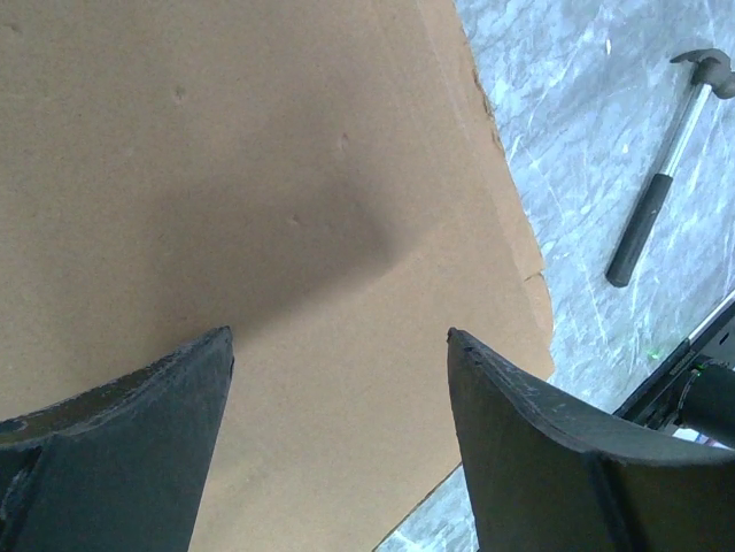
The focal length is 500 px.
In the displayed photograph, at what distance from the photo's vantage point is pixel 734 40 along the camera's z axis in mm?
356

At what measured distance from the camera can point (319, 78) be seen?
0.144 metres

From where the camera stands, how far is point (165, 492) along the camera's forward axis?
0.331 ft

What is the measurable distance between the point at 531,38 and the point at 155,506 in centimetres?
26.7

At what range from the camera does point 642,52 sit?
1.009 ft

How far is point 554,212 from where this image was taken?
0.305 m

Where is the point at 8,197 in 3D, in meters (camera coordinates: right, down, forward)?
(-0.089, -0.020, 0.120)

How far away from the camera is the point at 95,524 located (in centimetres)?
7.3

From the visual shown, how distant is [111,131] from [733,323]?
54.1cm

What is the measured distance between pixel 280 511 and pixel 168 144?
12.7cm

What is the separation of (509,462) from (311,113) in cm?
10.7

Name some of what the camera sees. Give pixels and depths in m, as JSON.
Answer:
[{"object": "cardboard", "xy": [157, 173], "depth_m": 0.130}]

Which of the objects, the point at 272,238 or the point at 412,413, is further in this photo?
the point at 412,413

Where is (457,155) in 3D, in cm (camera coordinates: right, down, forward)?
(3.2, -4.2, 17.5)

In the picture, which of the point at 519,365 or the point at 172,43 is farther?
the point at 519,365

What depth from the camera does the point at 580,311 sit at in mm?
350

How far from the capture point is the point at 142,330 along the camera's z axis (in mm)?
137

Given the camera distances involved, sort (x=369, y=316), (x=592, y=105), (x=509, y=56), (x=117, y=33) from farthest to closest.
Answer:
1. (x=592, y=105)
2. (x=509, y=56)
3. (x=369, y=316)
4. (x=117, y=33)
